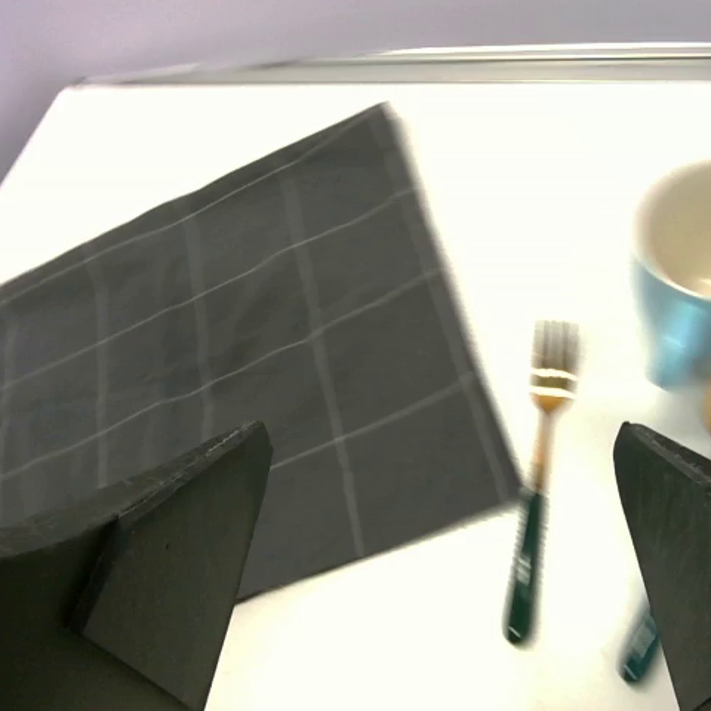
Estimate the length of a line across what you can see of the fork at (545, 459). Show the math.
Real size ≈ 19.3 cm
Endpoints: (527, 640), (559, 322)
Size in pixels = sqrt((559 - 527)^2 + (640 - 322)^2) = 320 px
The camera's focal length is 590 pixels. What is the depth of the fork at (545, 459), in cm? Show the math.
Distance from the camera = focal length * real size / size in pixels = 590 * 19.3 / 320 = 35.6 cm
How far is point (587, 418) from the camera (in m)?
0.36
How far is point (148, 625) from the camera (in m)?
0.09
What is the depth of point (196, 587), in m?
0.11
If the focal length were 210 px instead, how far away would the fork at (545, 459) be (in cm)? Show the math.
Distance from the camera = focal length * real size / size in pixels = 210 * 19.3 / 320 = 12.7 cm
